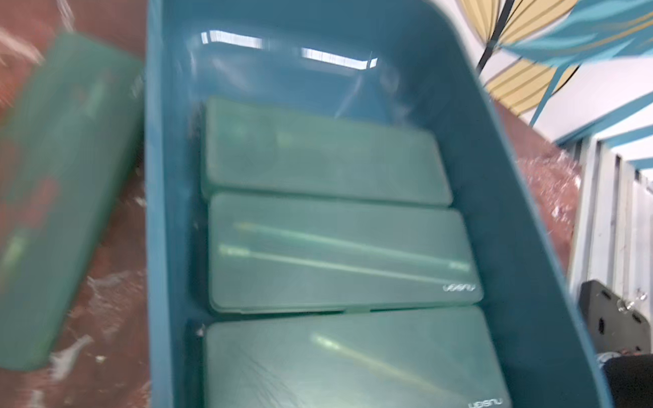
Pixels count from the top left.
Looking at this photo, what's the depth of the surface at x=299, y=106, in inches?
12.2in.

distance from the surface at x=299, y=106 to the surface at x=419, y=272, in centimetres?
16.6cm.

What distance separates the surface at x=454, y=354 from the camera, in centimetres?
23.2cm.

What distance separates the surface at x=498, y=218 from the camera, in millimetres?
278mm.

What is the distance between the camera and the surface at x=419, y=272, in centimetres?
25.2cm.

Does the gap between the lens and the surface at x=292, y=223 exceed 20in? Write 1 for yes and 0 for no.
0

